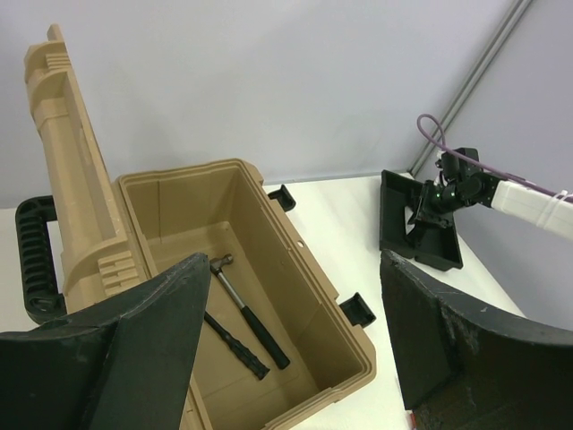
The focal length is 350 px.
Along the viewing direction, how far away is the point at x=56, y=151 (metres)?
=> About 0.280 metres from the camera.
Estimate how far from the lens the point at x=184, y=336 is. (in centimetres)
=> That's 11.7 centimetres.
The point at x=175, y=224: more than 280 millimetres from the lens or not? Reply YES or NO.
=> YES
